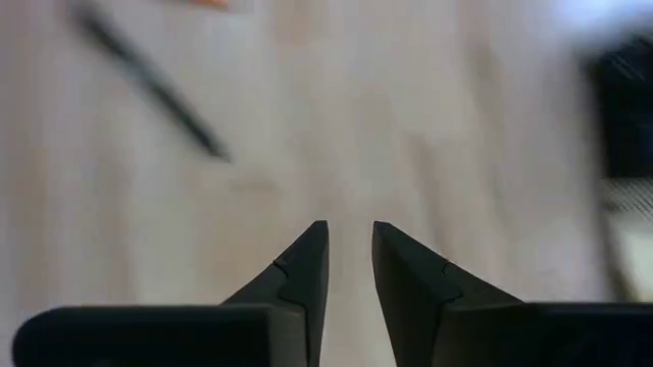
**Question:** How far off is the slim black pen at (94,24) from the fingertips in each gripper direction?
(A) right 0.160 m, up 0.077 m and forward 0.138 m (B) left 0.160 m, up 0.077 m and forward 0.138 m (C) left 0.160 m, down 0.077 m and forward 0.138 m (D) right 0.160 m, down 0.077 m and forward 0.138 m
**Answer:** (B) left 0.160 m, up 0.077 m and forward 0.138 m

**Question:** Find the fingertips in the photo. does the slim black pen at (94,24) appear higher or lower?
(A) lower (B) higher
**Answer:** (B) higher

